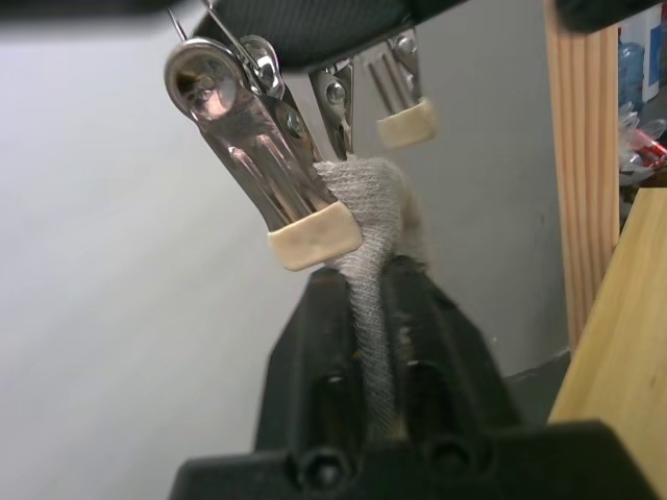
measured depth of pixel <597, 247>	14.4 inches
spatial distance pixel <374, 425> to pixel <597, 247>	14.6 inches
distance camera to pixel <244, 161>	3.4 inches
